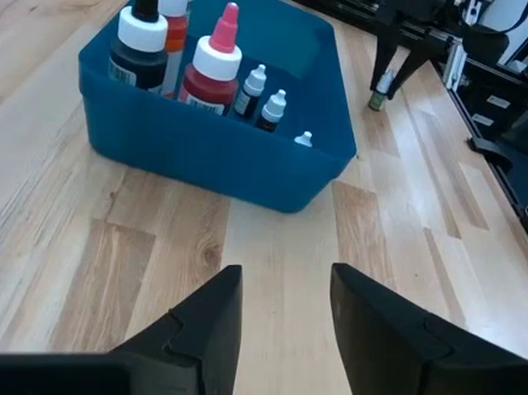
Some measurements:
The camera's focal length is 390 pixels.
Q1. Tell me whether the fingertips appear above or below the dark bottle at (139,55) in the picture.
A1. below

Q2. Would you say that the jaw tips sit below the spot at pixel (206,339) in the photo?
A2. no

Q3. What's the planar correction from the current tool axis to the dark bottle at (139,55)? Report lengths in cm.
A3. left: 7.9 cm, up: 6.7 cm

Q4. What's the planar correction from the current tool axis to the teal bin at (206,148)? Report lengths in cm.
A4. left: 4.3 cm, up: 0.9 cm

